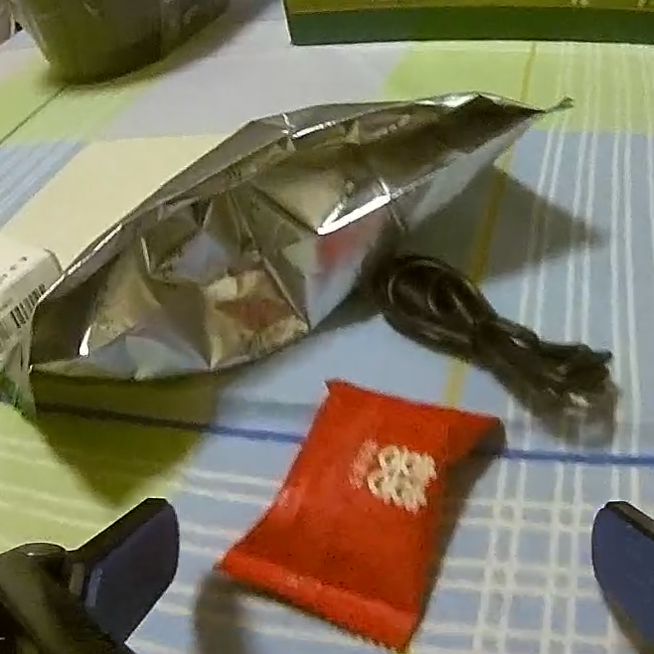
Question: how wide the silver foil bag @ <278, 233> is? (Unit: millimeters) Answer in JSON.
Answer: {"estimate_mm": 59}

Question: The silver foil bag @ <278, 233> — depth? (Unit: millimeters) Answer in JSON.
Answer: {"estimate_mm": 202}

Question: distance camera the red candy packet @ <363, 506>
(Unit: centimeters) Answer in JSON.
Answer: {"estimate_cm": 16.3}

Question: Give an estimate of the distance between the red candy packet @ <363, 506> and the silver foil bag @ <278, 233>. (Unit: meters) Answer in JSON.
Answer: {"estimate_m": 0.081}

